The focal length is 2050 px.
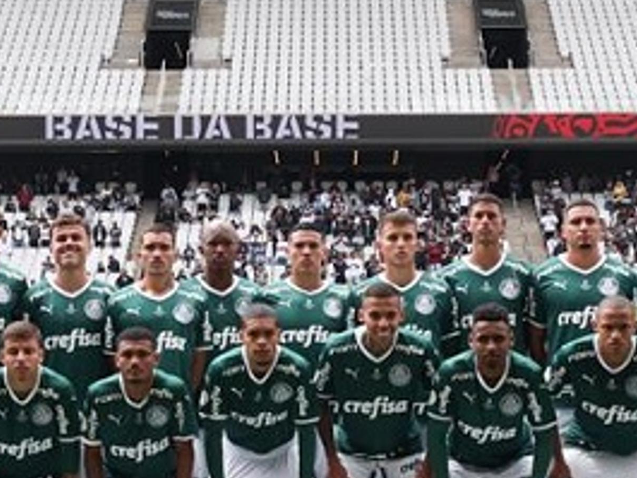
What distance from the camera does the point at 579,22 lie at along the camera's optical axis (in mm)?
41555

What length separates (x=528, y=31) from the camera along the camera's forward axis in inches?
1630

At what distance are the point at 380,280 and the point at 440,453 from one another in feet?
3.09

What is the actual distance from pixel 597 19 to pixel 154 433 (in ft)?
108

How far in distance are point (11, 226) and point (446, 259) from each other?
8.35 metres

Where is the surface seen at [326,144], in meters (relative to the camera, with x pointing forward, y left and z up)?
(38.36, -0.15, 1.76)

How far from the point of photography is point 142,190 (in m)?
39.6

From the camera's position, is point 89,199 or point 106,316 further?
point 89,199

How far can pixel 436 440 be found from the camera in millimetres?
9877

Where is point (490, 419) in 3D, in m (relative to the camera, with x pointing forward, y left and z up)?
(10.03, -0.84, -0.88)

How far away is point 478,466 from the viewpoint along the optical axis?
10162mm

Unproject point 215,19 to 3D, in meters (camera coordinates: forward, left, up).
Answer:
(41.98, 2.10, 4.48)

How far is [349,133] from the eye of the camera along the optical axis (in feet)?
124

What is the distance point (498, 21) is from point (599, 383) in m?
32.3

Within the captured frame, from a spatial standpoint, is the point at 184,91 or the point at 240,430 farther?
the point at 184,91

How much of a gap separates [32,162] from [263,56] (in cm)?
497

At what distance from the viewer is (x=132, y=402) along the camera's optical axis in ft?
32.5

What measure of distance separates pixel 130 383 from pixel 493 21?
107 feet

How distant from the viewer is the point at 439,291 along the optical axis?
1090 centimetres

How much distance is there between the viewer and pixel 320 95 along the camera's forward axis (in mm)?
38605

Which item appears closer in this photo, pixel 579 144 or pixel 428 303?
pixel 428 303
